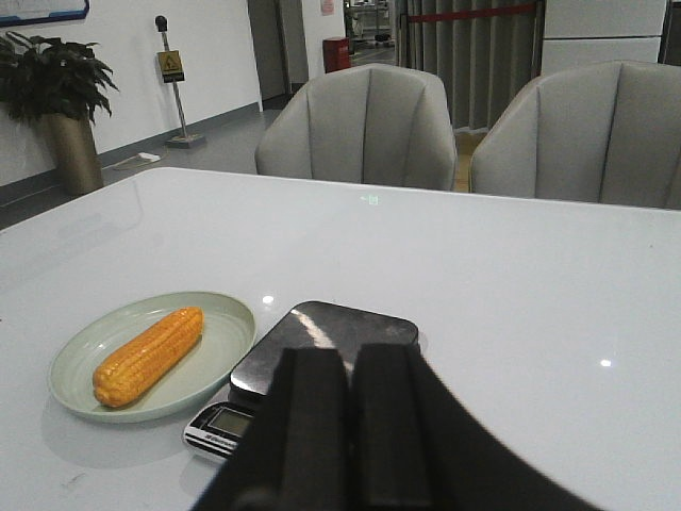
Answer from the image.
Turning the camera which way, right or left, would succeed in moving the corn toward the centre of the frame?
Left
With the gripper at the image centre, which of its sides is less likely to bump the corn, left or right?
Right
